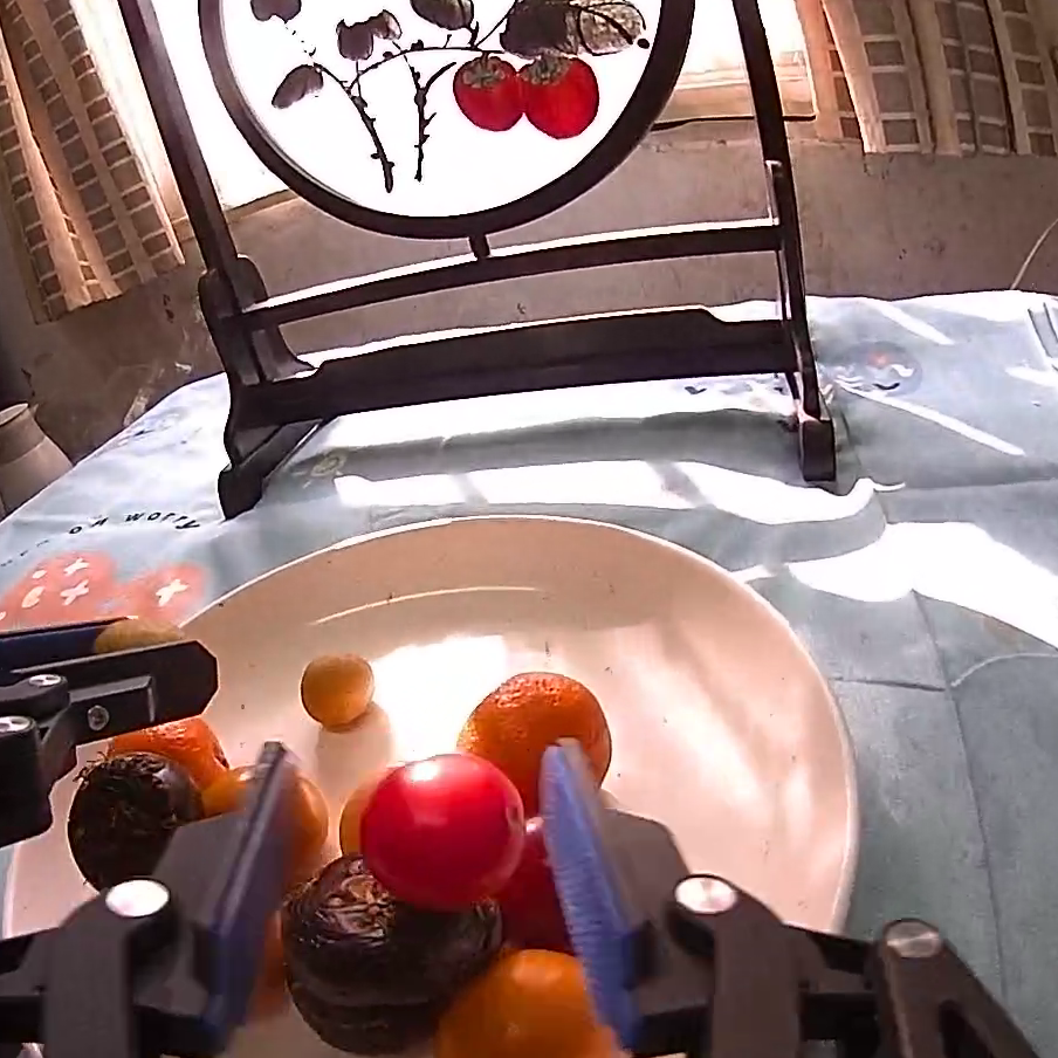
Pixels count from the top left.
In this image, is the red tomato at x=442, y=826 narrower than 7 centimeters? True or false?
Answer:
true
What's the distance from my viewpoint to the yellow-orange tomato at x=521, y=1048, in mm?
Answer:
Estimated at 115 millimeters.
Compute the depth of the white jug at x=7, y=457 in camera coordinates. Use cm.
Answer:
I'd estimate 92.8 centimeters.
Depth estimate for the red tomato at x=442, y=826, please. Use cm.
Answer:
11.1 centimeters.
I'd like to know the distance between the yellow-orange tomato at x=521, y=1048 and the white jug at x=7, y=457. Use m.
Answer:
It comes to 1.066 meters.
